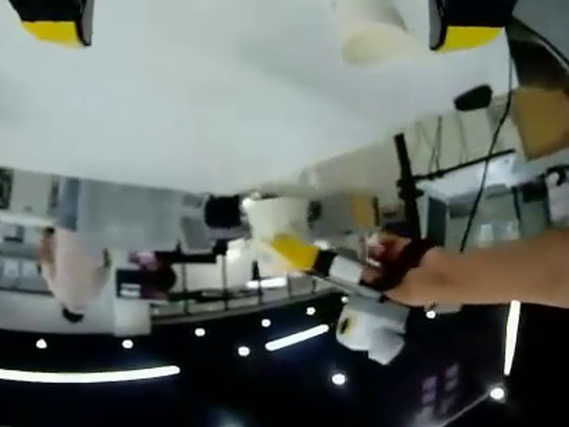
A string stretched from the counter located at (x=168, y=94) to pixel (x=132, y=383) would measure 4.02 metres.
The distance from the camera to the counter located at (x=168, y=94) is 0.45 metres.
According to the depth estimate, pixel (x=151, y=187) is 1.10 metres from the camera.
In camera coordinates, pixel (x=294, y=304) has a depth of 5.93 metres.
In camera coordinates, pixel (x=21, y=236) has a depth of 3.19 metres.
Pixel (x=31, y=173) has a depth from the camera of 1.88 metres.
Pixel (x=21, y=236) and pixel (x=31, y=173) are 2.35 metres apart.
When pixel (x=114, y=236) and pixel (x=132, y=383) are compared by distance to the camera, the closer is pixel (x=114, y=236).
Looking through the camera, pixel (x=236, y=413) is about 2.74 metres away.
